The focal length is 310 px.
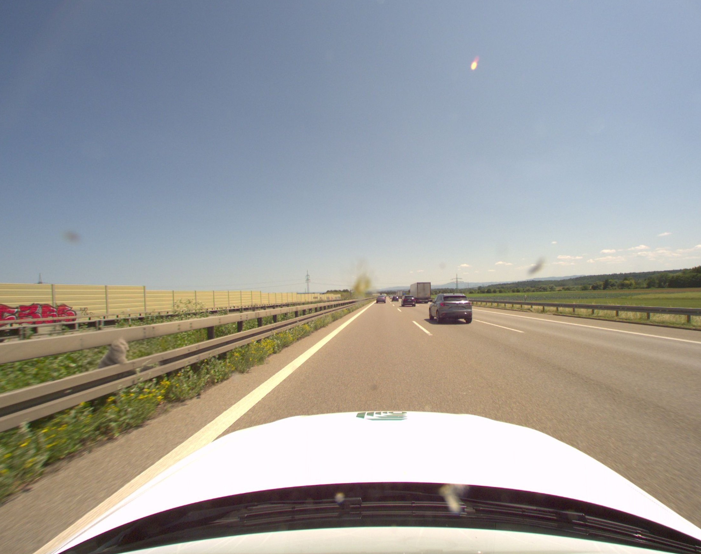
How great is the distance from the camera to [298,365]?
23.2 ft

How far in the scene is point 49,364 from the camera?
4292 millimetres

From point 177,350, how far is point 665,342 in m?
12.8

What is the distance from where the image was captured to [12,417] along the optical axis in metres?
2.88

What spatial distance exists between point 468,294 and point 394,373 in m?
10.2

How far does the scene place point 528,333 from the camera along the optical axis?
11521 mm

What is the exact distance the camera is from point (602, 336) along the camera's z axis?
9.96 m

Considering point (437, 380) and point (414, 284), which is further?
point (414, 284)

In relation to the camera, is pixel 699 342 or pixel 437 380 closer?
pixel 437 380

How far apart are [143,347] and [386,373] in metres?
4.31

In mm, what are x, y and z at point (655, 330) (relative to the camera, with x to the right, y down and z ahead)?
(12200, 2086, 11246)

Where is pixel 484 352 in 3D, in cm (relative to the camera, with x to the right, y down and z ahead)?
(358, 197, 787)

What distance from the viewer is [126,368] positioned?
4.07 m

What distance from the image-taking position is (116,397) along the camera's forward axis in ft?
13.2

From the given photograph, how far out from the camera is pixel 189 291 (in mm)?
47361

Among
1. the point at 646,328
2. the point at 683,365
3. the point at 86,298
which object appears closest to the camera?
the point at 683,365

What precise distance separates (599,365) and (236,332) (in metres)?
8.68

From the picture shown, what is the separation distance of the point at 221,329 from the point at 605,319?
18949 mm

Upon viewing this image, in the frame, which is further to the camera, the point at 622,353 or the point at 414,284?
the point at 414,284

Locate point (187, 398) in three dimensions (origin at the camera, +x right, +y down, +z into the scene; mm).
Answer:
(-2398, 1797, 4758)

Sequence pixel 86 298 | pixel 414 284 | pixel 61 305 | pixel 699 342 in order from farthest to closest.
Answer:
pixel 414 284, pixel 86 298, pixel 61 305, pixel 699 342

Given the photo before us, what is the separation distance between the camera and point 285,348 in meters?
9.35

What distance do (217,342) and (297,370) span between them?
165 centimetres
